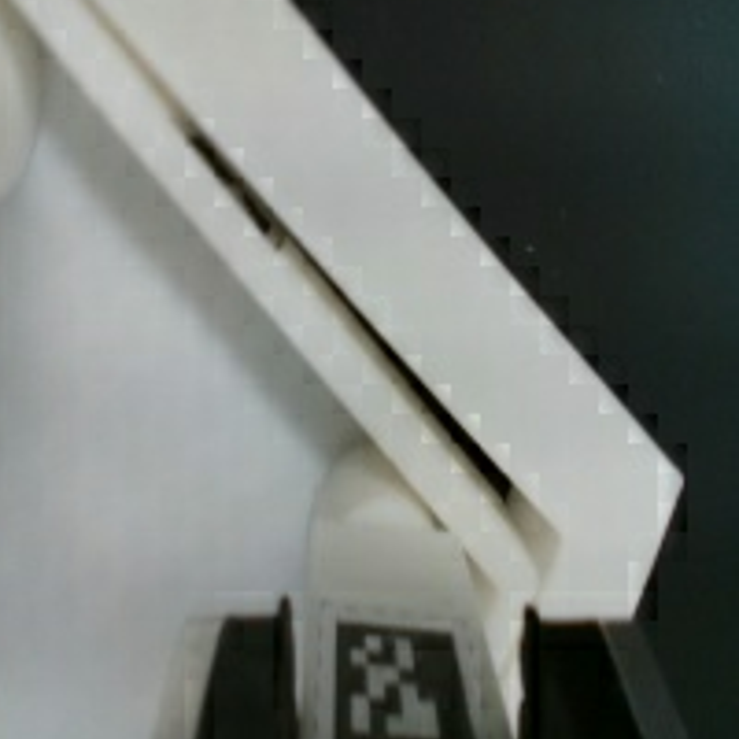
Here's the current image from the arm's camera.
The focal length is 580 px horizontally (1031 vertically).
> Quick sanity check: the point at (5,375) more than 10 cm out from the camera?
Yes.
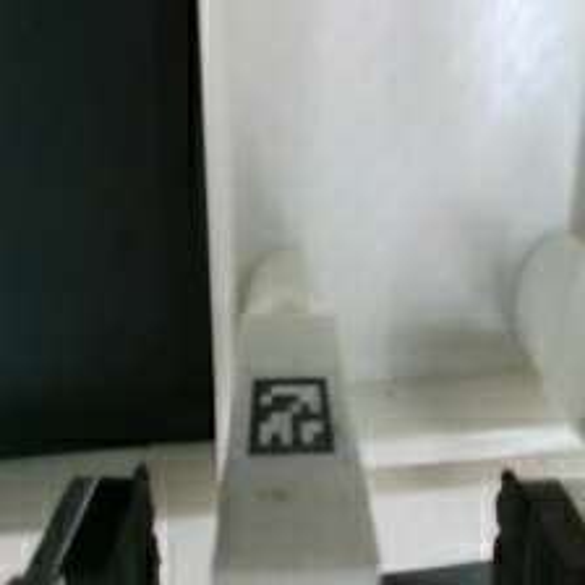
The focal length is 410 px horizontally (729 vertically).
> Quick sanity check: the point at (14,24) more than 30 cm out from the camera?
No.
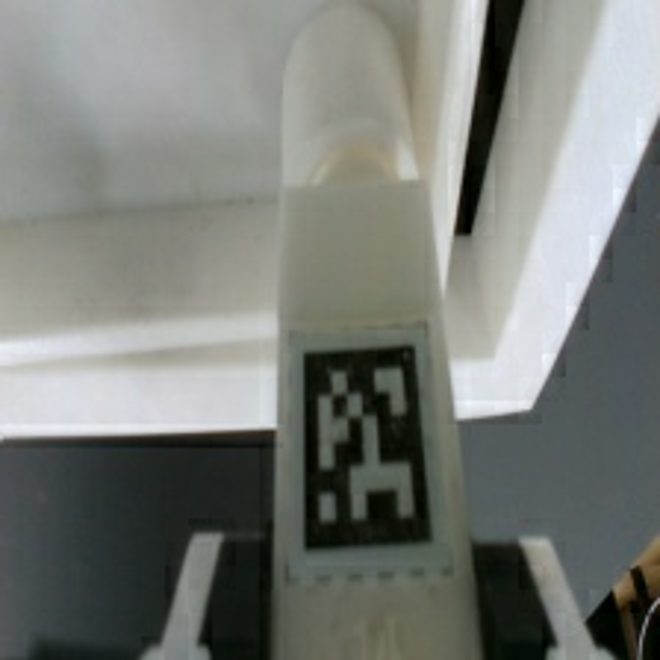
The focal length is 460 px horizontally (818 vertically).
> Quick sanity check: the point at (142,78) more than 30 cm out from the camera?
No.
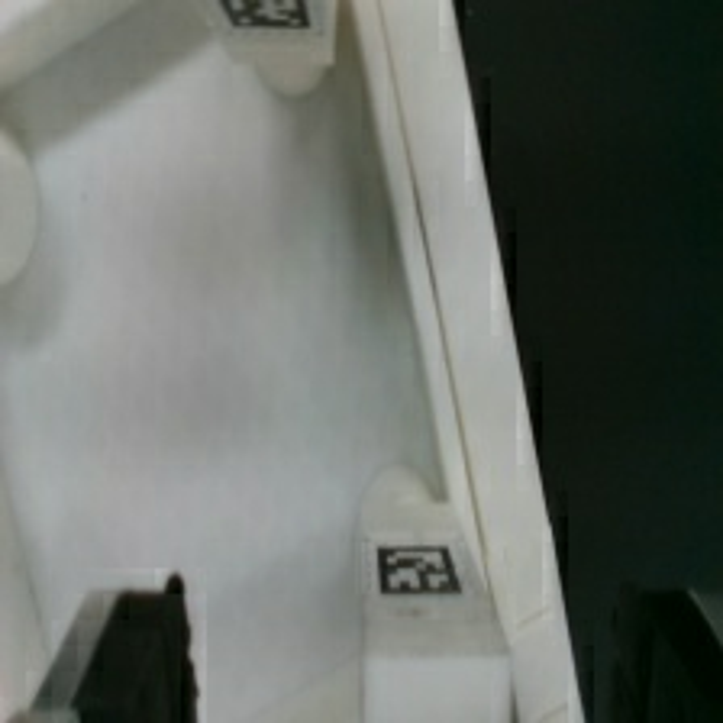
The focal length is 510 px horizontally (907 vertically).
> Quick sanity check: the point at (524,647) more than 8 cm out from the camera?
Yes.
